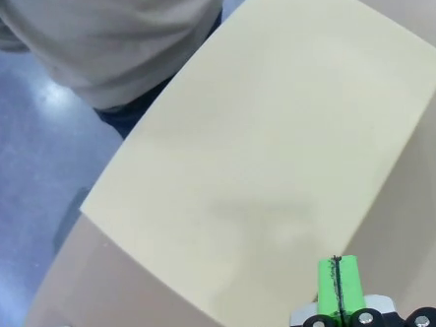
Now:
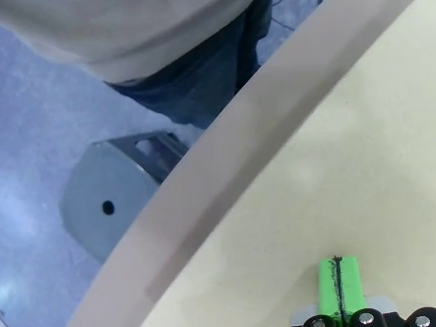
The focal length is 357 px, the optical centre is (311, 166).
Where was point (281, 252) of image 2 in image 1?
[189, 105]
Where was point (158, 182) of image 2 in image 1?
hidden
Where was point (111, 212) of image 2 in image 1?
hidden
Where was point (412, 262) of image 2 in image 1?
[256, 105]
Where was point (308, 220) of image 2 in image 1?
[201, 89]
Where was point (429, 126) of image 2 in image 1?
[258, 44]
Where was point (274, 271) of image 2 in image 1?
[185, 114]
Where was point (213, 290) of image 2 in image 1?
[155, 128]
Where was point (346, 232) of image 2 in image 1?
[220, 93]
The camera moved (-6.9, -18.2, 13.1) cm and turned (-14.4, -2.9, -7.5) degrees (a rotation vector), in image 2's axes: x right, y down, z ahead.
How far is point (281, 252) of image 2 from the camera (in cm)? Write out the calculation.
Same point in image 1: (189, 105)
Lens distortion: too large to triangulate
Estimated depth ≈ 15.7 cm
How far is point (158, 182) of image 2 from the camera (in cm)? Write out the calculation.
Same point in image 1: hidden, so can't triangulate
Estimated depth ≈ 75.9 cm
